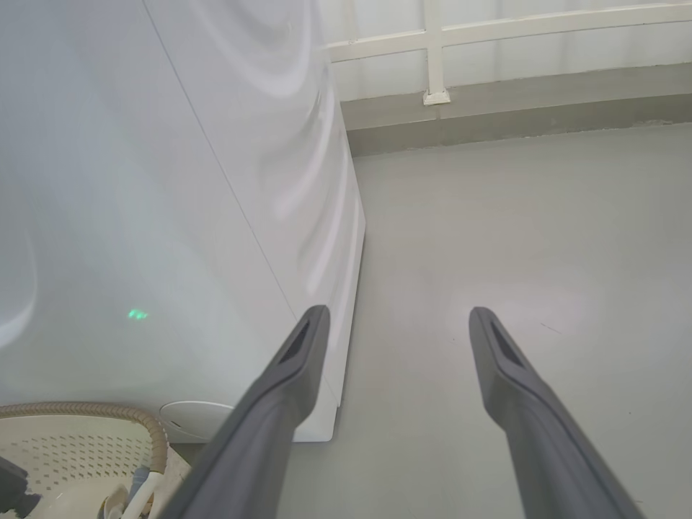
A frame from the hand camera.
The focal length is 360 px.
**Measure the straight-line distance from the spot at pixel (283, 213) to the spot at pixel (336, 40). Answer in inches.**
28.0 inches

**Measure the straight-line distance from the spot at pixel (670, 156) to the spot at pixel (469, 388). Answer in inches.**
27.5 inches

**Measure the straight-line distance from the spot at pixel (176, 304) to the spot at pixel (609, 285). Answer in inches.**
21.3 inches

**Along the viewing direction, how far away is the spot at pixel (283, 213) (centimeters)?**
30.5 centimeters

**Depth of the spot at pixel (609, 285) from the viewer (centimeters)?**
46.7 centimeters

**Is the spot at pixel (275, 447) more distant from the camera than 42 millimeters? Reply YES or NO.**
YES

